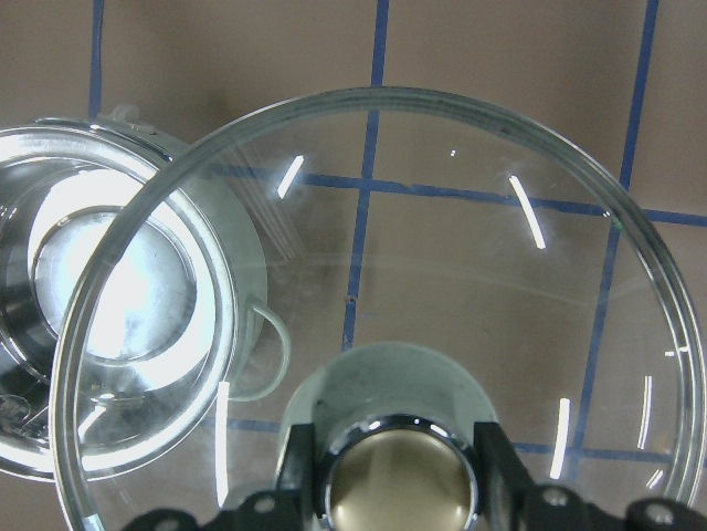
Estimate the distance that separates pixel (656,502) and pixel (577,454). I need it in centimetres. Format: JSON
=> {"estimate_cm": 44.8}
how far pixel (454,299) from pixel (44,23)
I need it in centimetres. Format: JSON
=> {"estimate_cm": 43.1}
Between pixel (643,373) and pixel (531,503), how far is it (centimetres)? Format: JSON
=> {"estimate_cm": 45.3}
